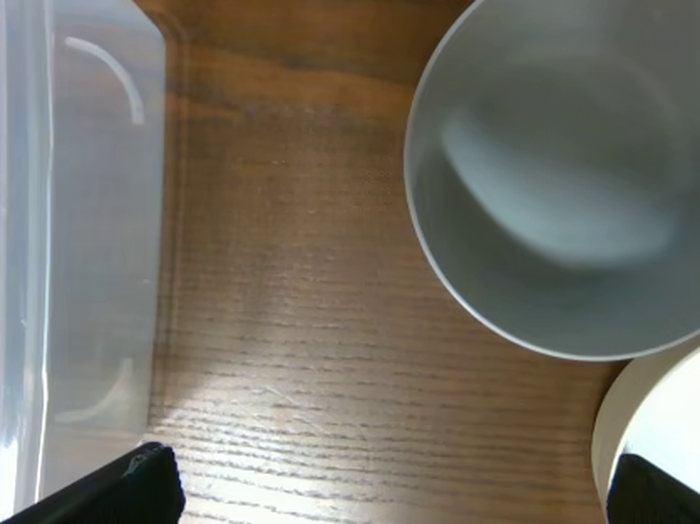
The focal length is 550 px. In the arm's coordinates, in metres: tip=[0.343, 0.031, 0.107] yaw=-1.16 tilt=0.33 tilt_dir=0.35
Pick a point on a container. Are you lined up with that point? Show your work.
Container: pixel (10, 82)
Where the gripper would land: (382, 353)
Gap right in the picture: about -0.138 m
Gap up in the picture: about 0.102 m
Picture right, in the arm's axes = (cos(yaw), sin(yaw)) = (cos(-1.16), sin(-1.16)) = (0.399, -0.917)
Picture up, in the arm's axes = (-sin(yaw), cos(yaw)) = (0.917, 0.399)
Move = gap right * picture right + gap up * picture up = -0.138 * (0.399, -0.917) + 0.102 * (0.917, 0.399) = (0.038, 0.167) m
New position = tip + move = (0.343, 0.031) + (0.038, 0.167) = (0.381, 0.198) m
Length of the move = sqrt(0.038^2 + 0.167^2) = 0.171 m
Lined up (within 0.02 m)? 0.171 >= 0.02, so no
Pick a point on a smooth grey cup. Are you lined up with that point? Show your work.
Smooth grey cup: pixel (610, 154)
Where the gripper would land: (382, 353)
Gap right in the picture: about 0.085 m
Gap up in the picture: about 0.077 m
Picture right, in the arm's axes = (cos(yaw), sin(yaw)) = (cos(-1.16), sin(-1.16)) = (0.399, -0.917)
Picture up, in the arm's axes = (-sin(yaw), cos(yaw)) = (0.917, 0.399)
Move = gap right * picture right + gap up * picture up = 0.085 * (0.399, -0.917) + 0.077 * (0.917, 0.399) = (0.105, -0.047) m
New position = tip + move = (0.343, 0.031) + (0.105, -0.047) = (0.448, -0.016) m
Length of the move = sqrt(0.105^2 + (-0.047)^2) = 0.115 m
Lined up (within 0.02 m)? 0.115 >= 0.02, so no
